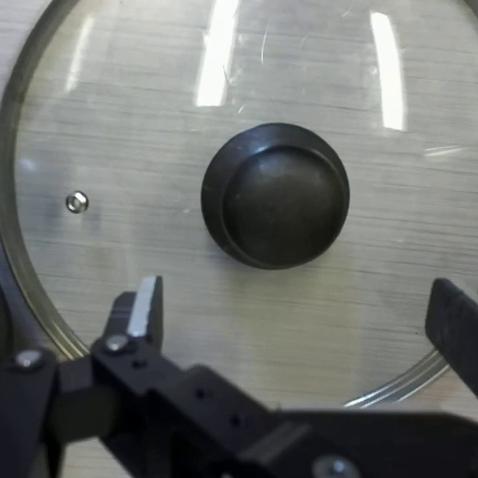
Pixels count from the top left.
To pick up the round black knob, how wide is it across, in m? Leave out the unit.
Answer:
0.052
